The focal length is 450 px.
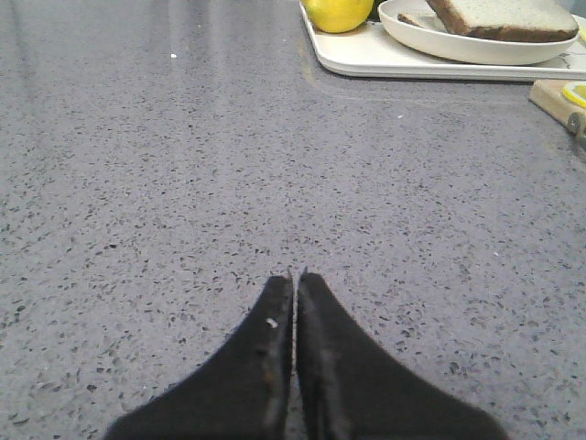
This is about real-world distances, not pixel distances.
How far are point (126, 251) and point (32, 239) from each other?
0.137 ft

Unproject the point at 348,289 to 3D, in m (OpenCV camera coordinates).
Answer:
(0.022, 0.036, 0.182)

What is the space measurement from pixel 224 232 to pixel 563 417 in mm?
144

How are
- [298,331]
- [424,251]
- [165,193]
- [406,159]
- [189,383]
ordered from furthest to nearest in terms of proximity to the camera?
[406,159], [165,193], [424,251], [298,331], [189,383]

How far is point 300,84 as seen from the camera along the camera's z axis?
37.2 centimetres

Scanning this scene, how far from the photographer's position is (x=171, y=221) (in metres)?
0.212

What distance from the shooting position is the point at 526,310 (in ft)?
0.586

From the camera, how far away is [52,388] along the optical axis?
0.462 feet

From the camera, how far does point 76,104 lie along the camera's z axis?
315mm

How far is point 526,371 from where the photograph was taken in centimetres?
15.5

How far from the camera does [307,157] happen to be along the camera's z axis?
271 mm

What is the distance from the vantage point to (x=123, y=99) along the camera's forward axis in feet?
1.066

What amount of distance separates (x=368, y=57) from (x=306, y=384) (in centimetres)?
38.6

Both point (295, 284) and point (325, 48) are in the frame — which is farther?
point (325, 48)

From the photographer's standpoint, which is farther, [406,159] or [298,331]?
[406,159]

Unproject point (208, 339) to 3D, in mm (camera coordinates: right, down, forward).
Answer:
(-30, 49, 158)

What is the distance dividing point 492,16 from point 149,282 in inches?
15.29

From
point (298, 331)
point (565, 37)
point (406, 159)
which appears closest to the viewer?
point (298, 331)

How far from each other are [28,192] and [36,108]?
106 mm

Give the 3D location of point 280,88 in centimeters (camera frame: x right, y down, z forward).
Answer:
(-1.1, -8.9, 36.1)

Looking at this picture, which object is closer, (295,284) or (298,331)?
(298,331)

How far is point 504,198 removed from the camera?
0.246m

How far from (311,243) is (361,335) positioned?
0.118m
